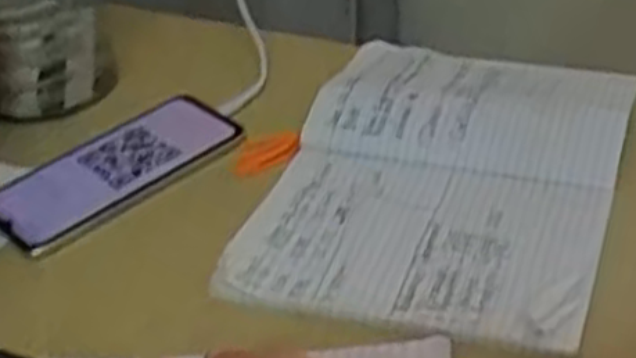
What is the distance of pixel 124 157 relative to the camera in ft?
2.047

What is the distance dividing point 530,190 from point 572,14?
951 mm

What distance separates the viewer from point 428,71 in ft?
2.100

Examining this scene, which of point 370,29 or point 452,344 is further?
point 370,29

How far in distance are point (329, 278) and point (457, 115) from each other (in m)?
0.149

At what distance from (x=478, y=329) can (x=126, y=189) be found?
0.244 m

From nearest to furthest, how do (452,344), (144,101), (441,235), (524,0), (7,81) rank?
1. (452,344)
2. (441,235)
3. (7,81)
4. (144,101)
5. (524,0)

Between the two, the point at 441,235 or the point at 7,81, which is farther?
the point at 7,81

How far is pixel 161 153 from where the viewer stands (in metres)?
0.620

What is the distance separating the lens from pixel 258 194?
1.964 feet

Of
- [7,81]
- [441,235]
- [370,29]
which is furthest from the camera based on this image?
[370,29]

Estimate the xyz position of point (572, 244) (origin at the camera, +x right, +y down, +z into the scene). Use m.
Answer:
(0.139, 0.036, 0.522)

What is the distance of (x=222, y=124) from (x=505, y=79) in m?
0.193

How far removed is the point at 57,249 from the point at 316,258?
15.5cm

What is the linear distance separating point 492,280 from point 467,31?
1045 millimetres

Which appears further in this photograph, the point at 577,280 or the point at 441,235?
the point at 441,235

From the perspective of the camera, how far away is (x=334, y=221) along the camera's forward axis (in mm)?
555

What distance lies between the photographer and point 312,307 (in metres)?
0.505

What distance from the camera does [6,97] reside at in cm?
67.5

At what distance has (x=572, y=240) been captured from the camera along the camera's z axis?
524 millimetres

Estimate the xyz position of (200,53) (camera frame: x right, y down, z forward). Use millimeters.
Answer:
(-92, -98, 761)

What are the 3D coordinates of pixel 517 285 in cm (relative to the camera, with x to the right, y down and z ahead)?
(10.4, 5.5, 50.1)

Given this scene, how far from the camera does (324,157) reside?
1.977 feet
